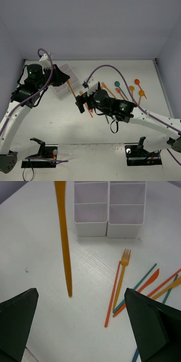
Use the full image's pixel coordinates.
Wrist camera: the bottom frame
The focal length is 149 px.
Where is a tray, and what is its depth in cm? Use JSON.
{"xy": [109, 229], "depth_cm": 41.7}
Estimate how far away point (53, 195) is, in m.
0.541
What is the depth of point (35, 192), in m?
0.555
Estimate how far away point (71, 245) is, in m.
0.465
